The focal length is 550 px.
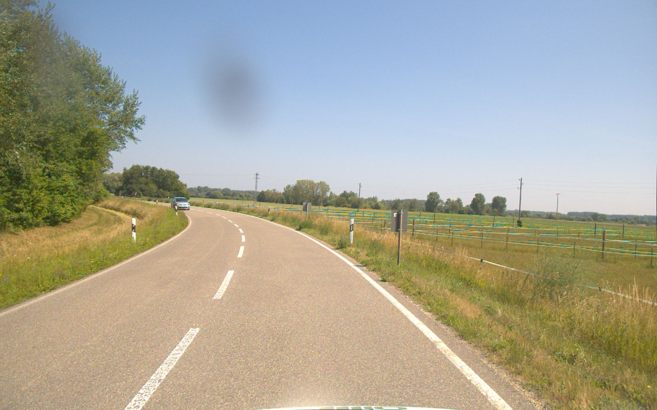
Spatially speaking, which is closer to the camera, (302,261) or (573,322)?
(573,322)

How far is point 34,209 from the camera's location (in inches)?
1315

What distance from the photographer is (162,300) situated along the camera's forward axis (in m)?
8.69

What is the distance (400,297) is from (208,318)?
125 inches

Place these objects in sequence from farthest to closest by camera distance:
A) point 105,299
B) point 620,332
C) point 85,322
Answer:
1. point 105,299
2. point 85,322
3. point 620,332

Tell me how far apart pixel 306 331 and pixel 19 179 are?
28.9 meters

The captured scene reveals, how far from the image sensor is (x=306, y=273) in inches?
466

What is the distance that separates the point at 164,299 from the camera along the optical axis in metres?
8.75

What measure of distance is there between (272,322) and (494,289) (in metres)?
5.17

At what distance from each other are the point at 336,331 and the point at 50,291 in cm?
601

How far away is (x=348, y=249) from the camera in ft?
56.4

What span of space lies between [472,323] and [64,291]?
23.2 feet

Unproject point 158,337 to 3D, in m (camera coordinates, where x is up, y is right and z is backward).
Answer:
(-1.48, -2.00, -6.32)

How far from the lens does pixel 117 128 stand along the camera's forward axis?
51872 millimetres

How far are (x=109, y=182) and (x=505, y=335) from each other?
51031 mm

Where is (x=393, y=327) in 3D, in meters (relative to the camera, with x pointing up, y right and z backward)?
(-1.48, 0.73, -6.82)

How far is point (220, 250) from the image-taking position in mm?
17420

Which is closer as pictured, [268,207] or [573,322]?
[573,322]

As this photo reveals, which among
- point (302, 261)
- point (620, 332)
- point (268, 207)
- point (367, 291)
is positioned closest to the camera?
point (620, 332)

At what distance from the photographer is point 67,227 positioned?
39651 mm

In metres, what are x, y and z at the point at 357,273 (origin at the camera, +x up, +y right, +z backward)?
(-1.48, 0.52, -11.91)

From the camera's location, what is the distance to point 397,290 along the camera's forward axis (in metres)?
9.66

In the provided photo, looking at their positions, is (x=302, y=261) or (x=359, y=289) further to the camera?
(x=302, y=261)
